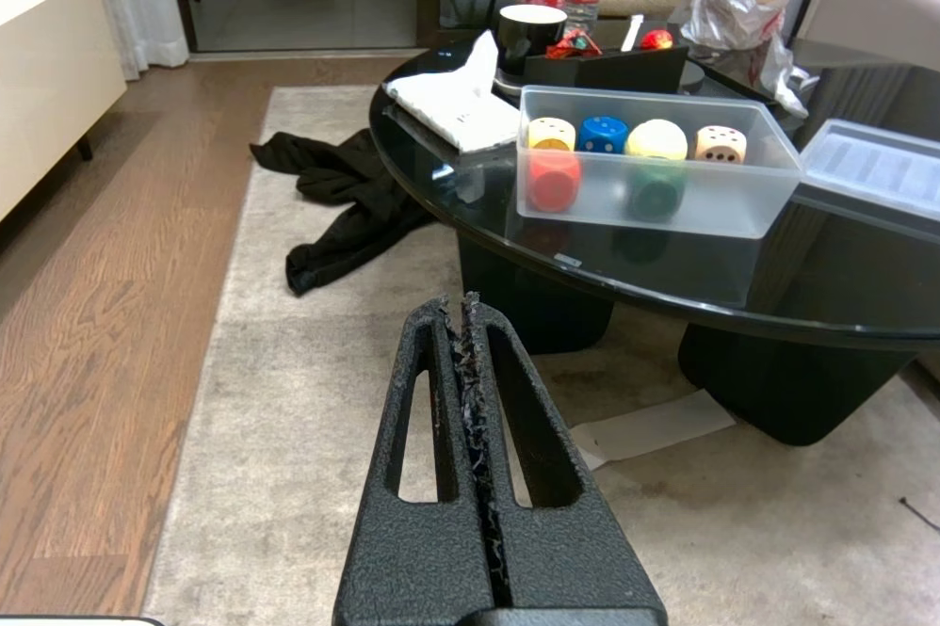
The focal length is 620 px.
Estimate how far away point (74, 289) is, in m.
1.21
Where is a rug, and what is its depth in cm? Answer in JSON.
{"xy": [798, 568], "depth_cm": 77.8}
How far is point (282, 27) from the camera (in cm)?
240.0
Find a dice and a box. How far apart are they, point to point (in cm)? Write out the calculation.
Dice: pixel (719, 139), depth ≈ 64.4 cm
Box: pixel (731, 196), depth ≈ 56.5 cm
Gap across the image ≈ 8.2 cm
Depth gap = 64.4 - 56.5 = 7.9 cm
Straight-line distance = sqrt(gap across the image^2 + depth gap^2) = sqrt(8.2^2 + 7.9^2) = 11.4 cm
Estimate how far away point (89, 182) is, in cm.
154.8
